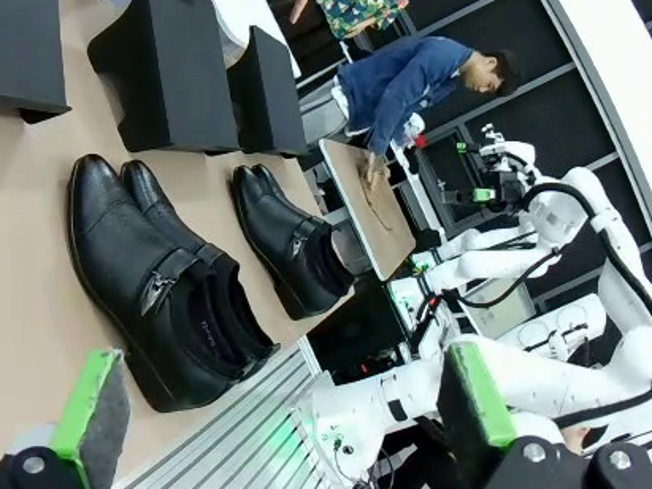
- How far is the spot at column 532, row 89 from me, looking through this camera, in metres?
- 4.63 metres
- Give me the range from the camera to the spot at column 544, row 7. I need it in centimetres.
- 441 centimetres
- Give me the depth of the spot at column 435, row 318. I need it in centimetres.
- 276 centimetres
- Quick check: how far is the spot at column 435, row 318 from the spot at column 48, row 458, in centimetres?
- 275 centimetres
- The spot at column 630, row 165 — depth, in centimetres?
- 444 centimetres
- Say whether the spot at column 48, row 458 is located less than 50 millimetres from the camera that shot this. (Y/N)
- N
